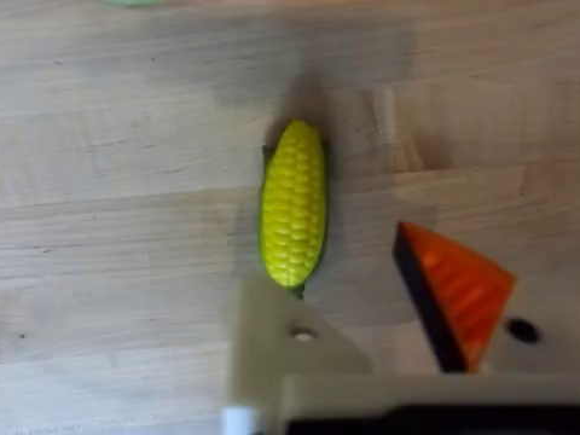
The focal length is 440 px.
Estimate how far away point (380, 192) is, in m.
0.245
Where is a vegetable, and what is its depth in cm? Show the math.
Location: (293, 201)
Edge pixels: (259, 208), (328, 208)
Apparent size = 328 − 259 = 69 px
Real size ≈ 3.4 cm
Distance from the camera = focal length × real size ÷ apparent size = 440 × 3.4 ÷ 69 = 21.7 cm
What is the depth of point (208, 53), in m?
0.220
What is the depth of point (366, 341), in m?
0.268
